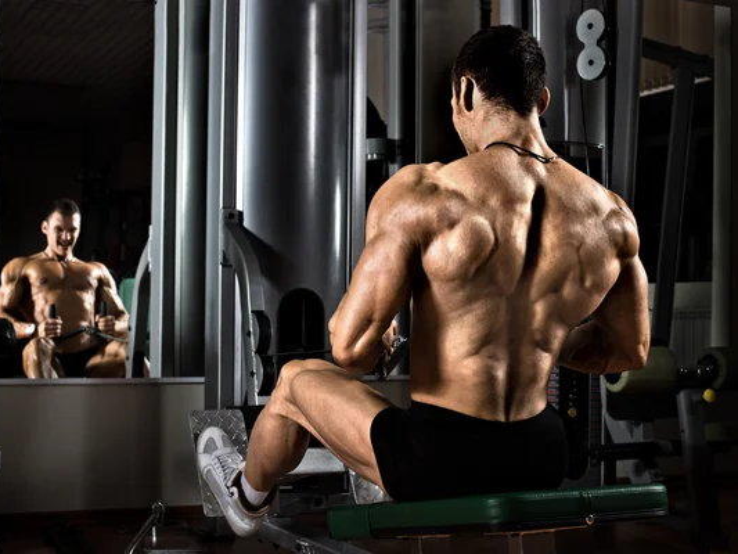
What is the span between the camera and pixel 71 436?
4.27 m

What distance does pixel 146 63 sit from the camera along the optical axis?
4413 millimetres

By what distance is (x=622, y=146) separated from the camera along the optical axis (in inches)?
166

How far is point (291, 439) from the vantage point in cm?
234

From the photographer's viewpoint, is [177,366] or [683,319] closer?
[177,366]

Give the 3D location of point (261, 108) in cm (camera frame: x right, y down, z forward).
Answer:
(-37, -58, 390)

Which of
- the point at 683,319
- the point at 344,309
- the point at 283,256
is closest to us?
the point at 344,309

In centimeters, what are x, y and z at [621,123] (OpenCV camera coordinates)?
(95, -58, 425)

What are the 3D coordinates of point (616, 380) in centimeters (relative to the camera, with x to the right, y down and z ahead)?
(91, 38, 415)

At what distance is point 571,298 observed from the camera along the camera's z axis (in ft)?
7.24

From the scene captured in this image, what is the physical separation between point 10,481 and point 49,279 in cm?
76

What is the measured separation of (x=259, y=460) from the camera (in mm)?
2385

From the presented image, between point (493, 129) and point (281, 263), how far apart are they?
173 cm

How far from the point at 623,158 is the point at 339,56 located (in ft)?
3.69

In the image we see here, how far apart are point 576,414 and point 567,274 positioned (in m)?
1.83

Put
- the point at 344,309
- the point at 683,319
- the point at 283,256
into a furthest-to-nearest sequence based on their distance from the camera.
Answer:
the point at 683,319 > the point at 283,256 > the point at 344,309

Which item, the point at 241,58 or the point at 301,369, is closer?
the point at 301,369

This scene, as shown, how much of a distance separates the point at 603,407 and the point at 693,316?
136 centimetres

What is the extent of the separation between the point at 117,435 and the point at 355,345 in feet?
8.13

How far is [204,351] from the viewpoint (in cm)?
455

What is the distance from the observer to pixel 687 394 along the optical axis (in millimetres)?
4104

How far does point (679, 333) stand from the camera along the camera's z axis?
5751 millimetres
